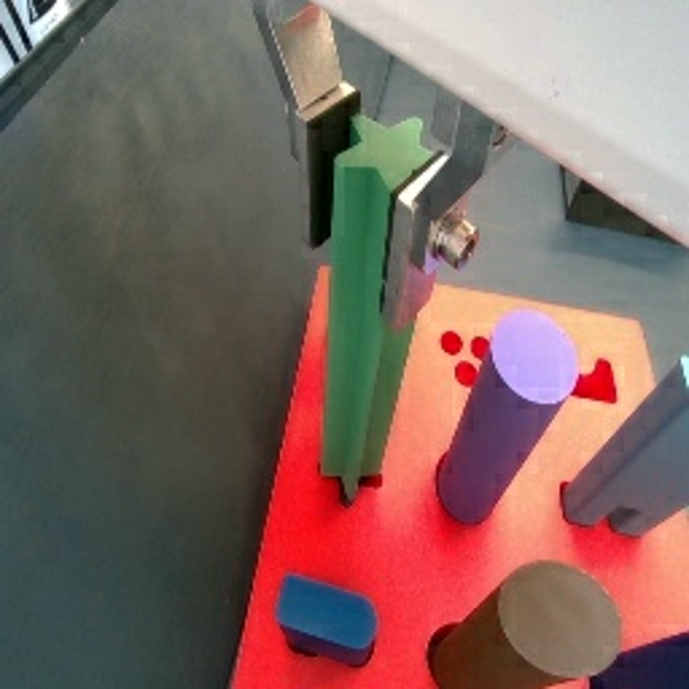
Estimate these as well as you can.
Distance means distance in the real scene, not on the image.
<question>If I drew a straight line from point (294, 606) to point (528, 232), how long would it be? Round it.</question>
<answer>From point (294, 606) to point (528, 232) it is 35 cm.</answer>
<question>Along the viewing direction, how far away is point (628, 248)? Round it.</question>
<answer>The distance from the camera to point (628, 248) is 39 cm.</answer>
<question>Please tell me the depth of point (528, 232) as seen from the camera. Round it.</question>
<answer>Point (528, 232) lies at roughly 40 cm from the camera.</answer>
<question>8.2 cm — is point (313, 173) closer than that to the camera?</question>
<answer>no</answer>
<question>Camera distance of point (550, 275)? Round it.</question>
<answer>Relative to the camera, point (550, 275) sits at a depth of 38 cm.</answer>
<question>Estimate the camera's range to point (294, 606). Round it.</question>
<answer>Point (294, 606) lies at roughly 17 cm from the camera.</answer>
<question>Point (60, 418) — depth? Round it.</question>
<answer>The estimated depth of point (60, 418) from the camera is 20 cm.</answer>
